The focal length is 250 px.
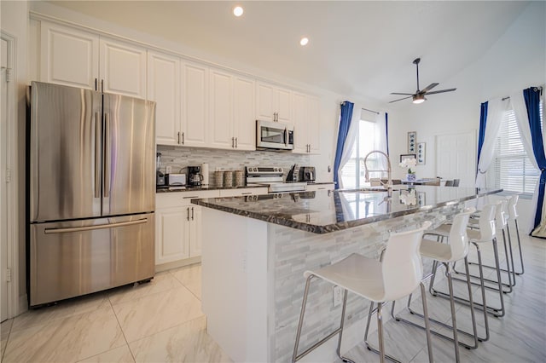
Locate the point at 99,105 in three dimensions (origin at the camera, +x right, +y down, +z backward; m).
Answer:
(-1.49, -0.66, -2.13)

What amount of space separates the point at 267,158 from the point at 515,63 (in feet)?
16.8

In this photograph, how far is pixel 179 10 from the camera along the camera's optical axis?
2.79 meters

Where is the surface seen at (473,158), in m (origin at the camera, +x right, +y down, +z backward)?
(4.34, -0.49, -5.39)

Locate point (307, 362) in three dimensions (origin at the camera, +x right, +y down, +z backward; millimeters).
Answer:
(185, 973, -1333)

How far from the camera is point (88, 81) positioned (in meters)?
2.43

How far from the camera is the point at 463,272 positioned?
279cm

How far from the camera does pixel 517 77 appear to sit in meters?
4.71

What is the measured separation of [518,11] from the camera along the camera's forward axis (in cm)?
450

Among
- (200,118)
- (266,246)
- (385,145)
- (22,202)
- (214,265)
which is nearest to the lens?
(266,246)

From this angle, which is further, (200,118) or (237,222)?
(200,118)

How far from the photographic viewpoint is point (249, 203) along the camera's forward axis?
55.2 inches

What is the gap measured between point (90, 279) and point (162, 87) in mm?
2087

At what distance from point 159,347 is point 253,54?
3.65m

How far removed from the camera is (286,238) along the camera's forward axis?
1.24 metres

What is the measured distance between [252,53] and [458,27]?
369 centimetres

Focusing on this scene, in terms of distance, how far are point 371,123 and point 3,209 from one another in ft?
20.8

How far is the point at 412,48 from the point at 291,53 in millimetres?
2324

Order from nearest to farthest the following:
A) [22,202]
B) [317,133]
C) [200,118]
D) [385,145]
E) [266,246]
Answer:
1. [266,246]
2. [22,202]
3. [200,118]
4. [317,133]
5. [385,145]

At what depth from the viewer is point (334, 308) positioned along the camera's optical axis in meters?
1.53

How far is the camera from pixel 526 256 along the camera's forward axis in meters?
3.30

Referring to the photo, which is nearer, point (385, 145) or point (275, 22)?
point (275, 22)

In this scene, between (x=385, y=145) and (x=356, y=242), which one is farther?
(x=385, y=145)
